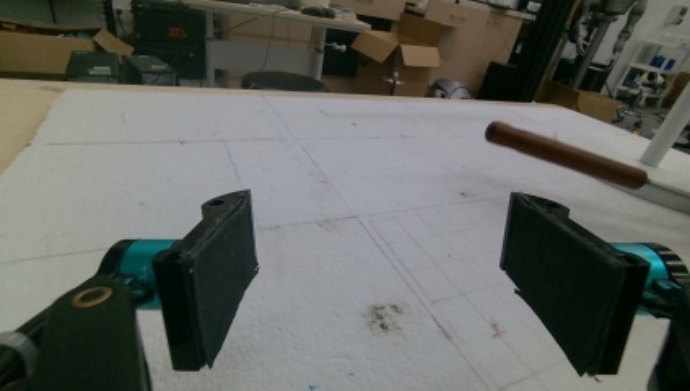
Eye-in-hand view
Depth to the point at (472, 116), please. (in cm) 50.2 centimeters.
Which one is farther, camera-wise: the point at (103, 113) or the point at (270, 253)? The point at (103, 113).
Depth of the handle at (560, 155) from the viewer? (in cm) 27.4 centimeters.
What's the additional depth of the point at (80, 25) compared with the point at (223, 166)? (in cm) 208.5 centimeters.
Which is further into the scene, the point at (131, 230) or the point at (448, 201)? The point at (448, 201).
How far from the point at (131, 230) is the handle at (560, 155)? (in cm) 30.0 centimeters.
